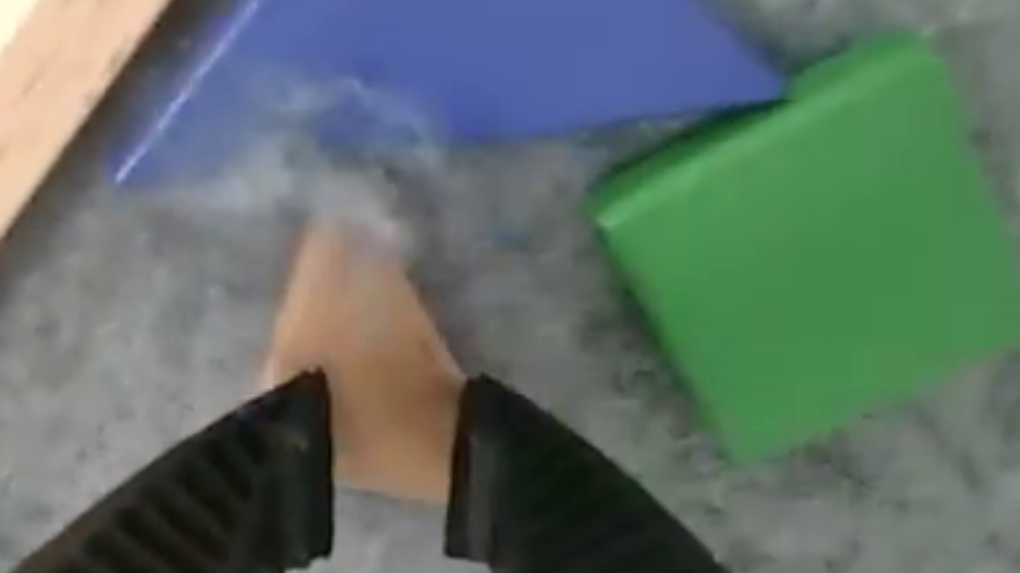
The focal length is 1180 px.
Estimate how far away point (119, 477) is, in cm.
12.8
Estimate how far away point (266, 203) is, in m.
0.113
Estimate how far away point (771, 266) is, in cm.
11.2
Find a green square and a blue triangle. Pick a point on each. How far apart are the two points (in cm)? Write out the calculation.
Green square: at (818, 243), depth ≈ 11.1 cm
Blue triangle: at (466, 17), depth ≈ 10.5 cm
Difference in the image plane ≈ 3.9 cm
Depth difference = 11.1 - 10.5 = 0.6 cm
Total distance = √(difference in the image plane² + depth difference²) = √(3.9² + 0.6²) = 3.9 cm
